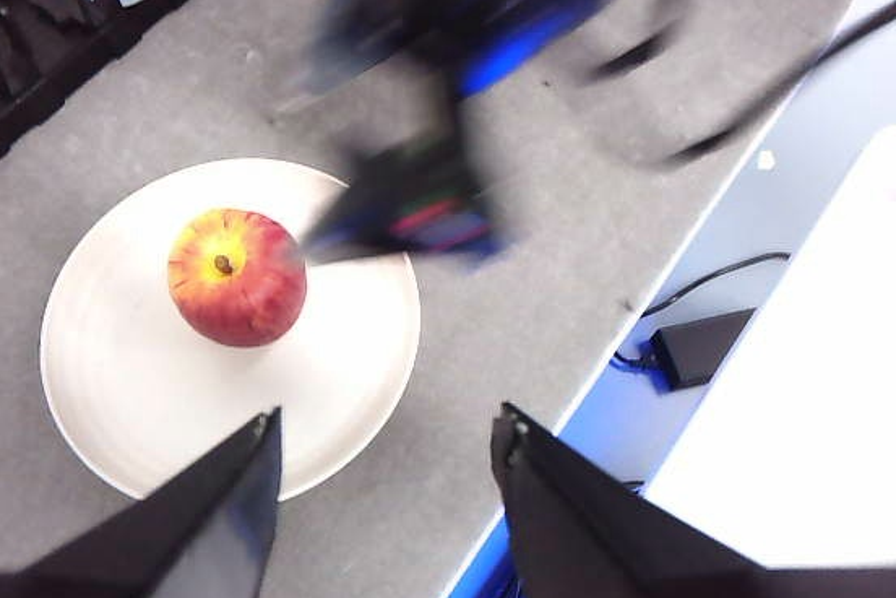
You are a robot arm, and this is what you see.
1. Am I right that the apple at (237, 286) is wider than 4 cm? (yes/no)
Yes.
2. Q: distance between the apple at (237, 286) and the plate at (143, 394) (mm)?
96 mm.
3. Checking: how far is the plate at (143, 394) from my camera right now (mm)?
394 mm.
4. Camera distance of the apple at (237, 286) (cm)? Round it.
35 cm.
